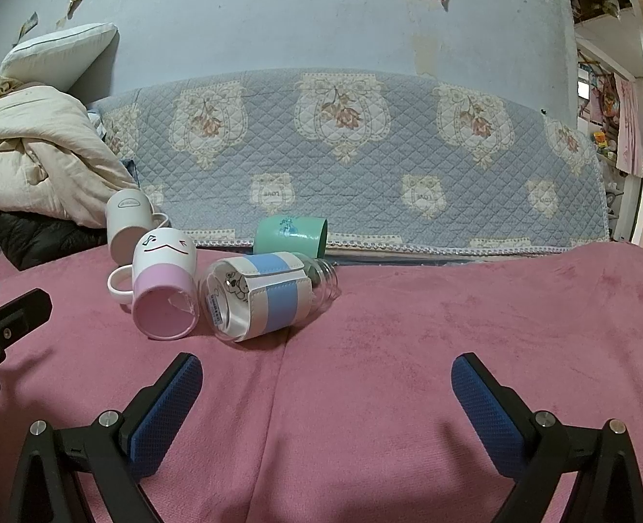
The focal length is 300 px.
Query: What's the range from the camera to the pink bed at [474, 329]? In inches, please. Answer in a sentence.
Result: I'd estimate 10.5 inches.
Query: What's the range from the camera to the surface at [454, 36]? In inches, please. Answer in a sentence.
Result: I'd estimate 21.0 inches.
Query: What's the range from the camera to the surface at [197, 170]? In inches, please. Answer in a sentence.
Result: I'd estimate 22.9 inches.
